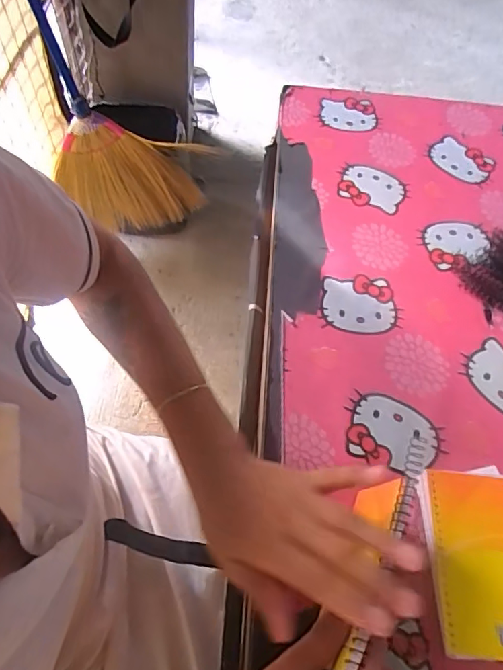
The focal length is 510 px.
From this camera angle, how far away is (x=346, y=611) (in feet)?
1.04

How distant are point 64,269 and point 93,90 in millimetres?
1424

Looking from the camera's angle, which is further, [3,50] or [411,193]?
[3,50]

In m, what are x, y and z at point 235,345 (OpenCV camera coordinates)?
(-0.052, 0.029, 1.536)

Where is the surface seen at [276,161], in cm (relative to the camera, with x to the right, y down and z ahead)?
(3.2, -22.6, 65.2)

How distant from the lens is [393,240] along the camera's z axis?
23.75 inches

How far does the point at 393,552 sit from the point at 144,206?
4.557 feet

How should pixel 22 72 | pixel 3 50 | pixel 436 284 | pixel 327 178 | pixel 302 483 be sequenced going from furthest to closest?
pixel 22 72, pixel 3 50, pixel 327 178, pixel 436 284, pixel 302 483

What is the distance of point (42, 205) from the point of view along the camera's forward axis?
0.33 meters

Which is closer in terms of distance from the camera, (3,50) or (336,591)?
(336,591)

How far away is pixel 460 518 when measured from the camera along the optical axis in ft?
1.44

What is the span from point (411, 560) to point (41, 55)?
1.30 m

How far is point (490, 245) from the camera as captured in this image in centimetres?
59.6

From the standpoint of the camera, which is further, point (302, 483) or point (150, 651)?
point (150, 651)

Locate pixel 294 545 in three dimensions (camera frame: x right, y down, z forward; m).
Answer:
(0.027, 0.136, 0.344)

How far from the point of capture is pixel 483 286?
57.4cm

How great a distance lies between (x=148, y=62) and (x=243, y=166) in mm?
460

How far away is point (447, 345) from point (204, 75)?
2076mm

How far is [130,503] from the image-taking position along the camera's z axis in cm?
56.6

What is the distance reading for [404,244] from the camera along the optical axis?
602 mm

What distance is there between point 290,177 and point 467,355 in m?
0.29

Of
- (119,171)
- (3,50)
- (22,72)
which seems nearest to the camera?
(3,50)

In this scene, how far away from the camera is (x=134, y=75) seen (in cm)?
150.7
